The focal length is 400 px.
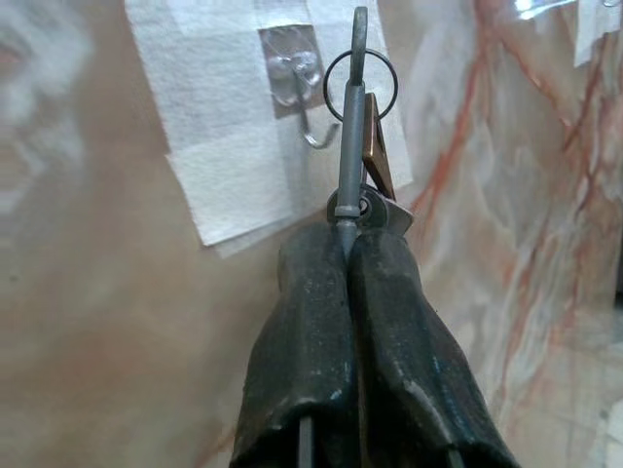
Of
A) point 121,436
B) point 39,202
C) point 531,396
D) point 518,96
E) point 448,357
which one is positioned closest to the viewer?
point 448,357

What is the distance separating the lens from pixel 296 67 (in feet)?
0.40

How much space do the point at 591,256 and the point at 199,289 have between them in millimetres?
431

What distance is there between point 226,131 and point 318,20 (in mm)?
47

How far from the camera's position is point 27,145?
0.270ft

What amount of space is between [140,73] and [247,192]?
41 mm

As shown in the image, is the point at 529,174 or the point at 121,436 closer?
the point at 121,436

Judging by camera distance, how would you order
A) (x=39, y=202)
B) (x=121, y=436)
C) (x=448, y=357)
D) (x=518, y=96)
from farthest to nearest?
(x=518, y=96), (x=121, y=436), (x=39, y=202), (x=448, y=357)

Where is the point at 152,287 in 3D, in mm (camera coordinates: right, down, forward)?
(-42, 15, 104)

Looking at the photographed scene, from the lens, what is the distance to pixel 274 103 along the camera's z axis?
11.8 cm

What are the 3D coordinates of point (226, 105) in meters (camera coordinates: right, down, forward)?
(-0.024, -0.034, 0.109)

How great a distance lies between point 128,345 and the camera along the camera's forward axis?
0.10 meters

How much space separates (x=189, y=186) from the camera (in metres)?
0.11

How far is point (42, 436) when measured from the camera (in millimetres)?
94

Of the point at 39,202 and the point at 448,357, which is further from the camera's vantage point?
the point at 39,202

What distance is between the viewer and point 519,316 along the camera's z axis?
0.949 feet

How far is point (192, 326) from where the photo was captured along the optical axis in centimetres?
11.4

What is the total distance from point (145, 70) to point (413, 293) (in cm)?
8.0

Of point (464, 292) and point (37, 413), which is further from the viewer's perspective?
point (464, 292)

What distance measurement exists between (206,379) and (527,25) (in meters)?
0.23

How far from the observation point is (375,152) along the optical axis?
0.11 m

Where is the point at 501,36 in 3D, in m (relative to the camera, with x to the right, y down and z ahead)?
(0.093, -0.096, 0.195)

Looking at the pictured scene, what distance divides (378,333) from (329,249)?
0.03m
